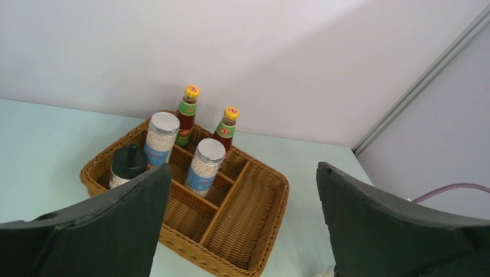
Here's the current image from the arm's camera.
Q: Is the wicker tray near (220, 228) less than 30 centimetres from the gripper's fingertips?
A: no
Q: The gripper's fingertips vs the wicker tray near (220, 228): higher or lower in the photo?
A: higher
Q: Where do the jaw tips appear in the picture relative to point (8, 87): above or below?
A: below
